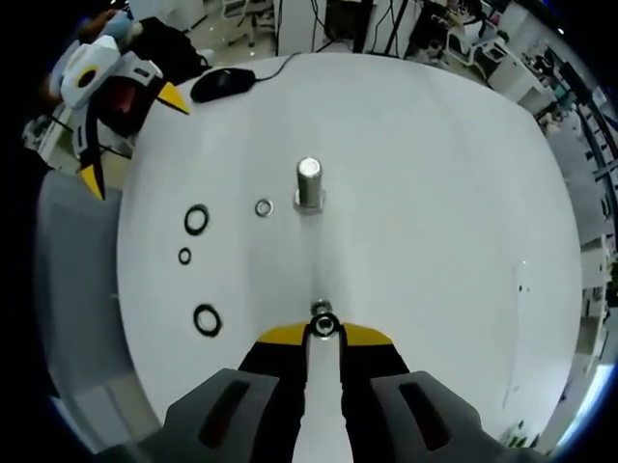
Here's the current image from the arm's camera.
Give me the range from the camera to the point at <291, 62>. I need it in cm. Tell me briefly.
Looking through the camera, the point at <291, 62> is about 26.3 centimeters away.
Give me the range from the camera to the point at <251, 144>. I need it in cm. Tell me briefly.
Looking through the camera, the point at <251, 144> is about 22.1 centimeters away.
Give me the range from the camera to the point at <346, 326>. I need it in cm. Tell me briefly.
Looking through the camera, the point at <346, 326> is about 10.6 centimeters away.
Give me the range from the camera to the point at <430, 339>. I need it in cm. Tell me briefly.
Looking through the camera, the point at <430, 339> is about 17.8 centimeters away.
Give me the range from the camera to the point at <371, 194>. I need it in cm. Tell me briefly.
Looking through the camera, the point at <371, 194> is about 21.0 centimeters away.
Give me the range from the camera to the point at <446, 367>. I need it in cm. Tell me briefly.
Looking through the camera, the point at <446, 367> is about 16.9 centimeters away.
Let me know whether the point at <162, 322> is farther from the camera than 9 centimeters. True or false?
true
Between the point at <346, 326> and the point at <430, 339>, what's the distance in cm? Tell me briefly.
From the point at <346, 326> to the point at <430, 339> it is 14.3 centimeters.
